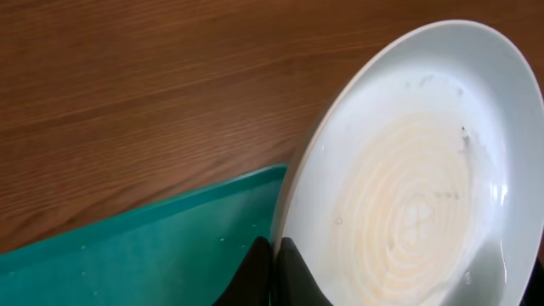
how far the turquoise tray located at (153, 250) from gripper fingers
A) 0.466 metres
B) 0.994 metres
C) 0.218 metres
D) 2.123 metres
C
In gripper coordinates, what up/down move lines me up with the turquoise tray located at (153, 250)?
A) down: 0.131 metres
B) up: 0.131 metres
A
